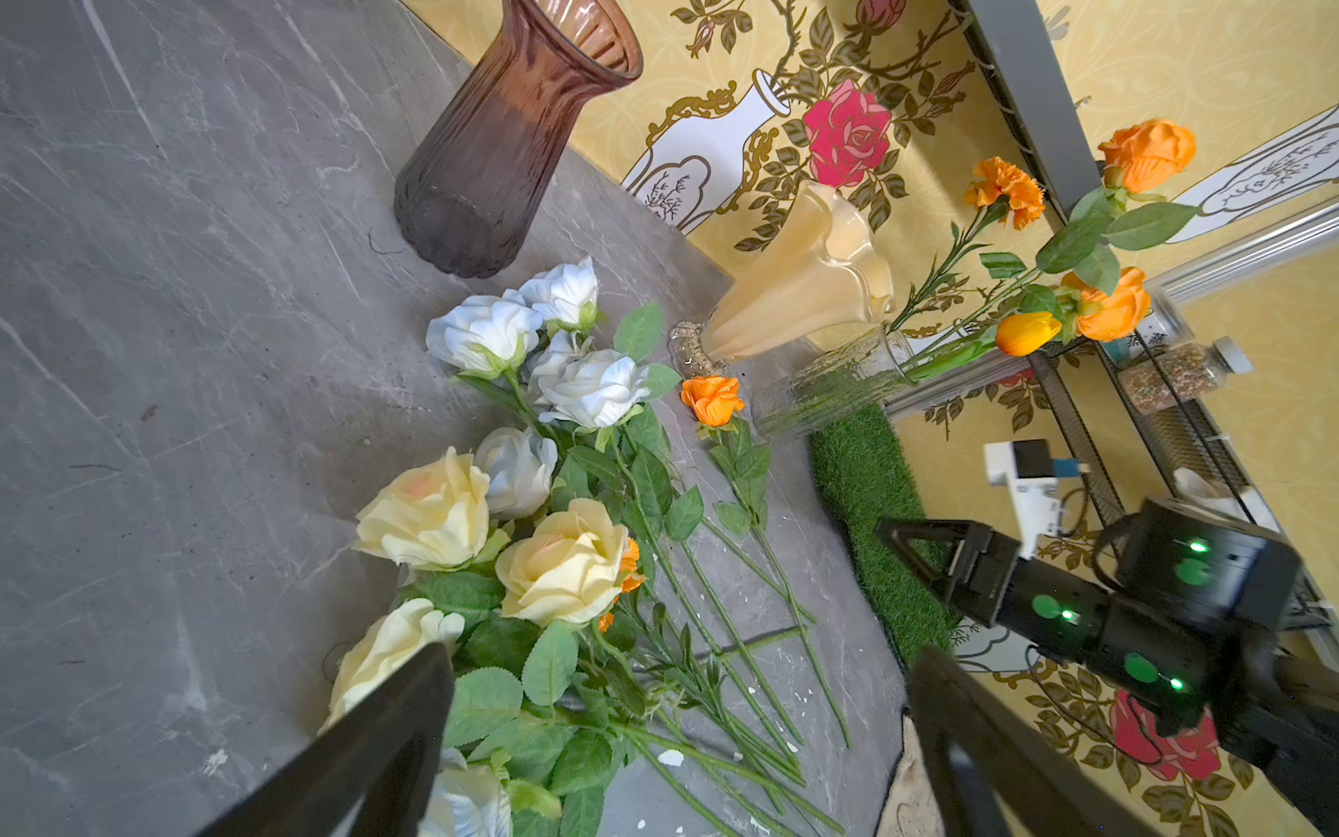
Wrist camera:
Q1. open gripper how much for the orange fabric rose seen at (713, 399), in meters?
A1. about 0.059m

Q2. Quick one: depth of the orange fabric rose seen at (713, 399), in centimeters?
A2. about 53.5cm

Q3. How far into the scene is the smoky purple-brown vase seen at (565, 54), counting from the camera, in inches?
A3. about 10.5in

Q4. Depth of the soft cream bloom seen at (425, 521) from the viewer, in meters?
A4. about 0.241m

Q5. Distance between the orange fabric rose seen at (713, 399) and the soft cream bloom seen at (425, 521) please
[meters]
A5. about 0.348m

